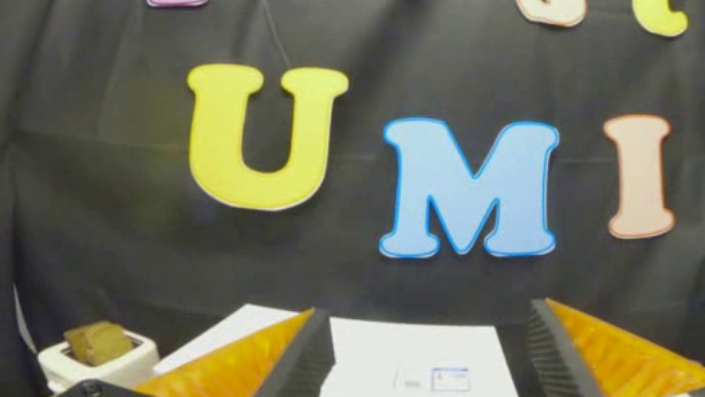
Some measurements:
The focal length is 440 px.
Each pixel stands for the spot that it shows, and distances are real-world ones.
the spot at x=148, y=24–the spot at x=508, y=3 distance ... 897 mm.
the spot at x=148, y=24 or the spot at x=621, y=376 in front ... The spot at x=621, y=376.
the spot at x=274, y=50 camera distance ... 899 mm.
depth at the spot at x=180, y=73 ... 893 mm.
depth of the spot at x=350, y=125 ... 890 mm.
the spot at x=650, y=14 distance from viewpoint ... 837 mm.
